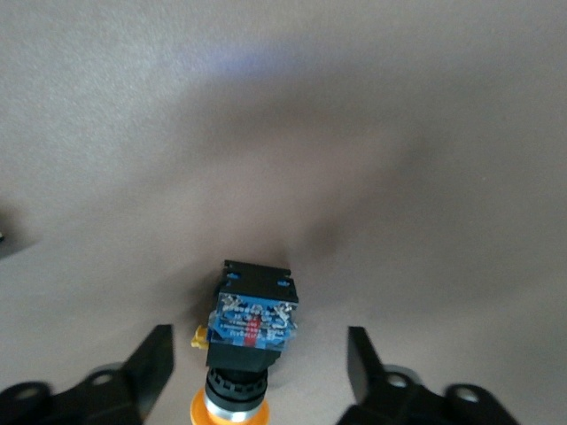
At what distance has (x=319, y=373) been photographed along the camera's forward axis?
0.600 feet

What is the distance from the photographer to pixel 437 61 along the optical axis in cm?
13.6

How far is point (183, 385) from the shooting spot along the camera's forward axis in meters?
0.178

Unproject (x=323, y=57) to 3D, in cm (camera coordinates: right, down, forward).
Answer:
(1.5, -6.0, 13.2)

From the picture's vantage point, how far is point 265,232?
15.4cm

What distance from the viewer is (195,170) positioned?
0.465 ft

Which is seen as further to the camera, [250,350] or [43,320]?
[43,320]

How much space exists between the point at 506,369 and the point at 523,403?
0.102 ft

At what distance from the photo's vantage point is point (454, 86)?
14.0 centimetres

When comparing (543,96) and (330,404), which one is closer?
(543,96)

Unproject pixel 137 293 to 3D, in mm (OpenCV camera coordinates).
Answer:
(-69, 37, 158)

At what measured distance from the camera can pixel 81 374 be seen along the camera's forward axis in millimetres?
170

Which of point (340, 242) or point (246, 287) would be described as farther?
point (340, 242)

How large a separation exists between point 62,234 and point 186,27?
10.0 cm

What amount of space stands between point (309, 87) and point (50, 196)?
11.5cm

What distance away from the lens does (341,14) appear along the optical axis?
128mm

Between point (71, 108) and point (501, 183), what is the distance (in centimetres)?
18.5

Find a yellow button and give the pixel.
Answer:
[252, 341]
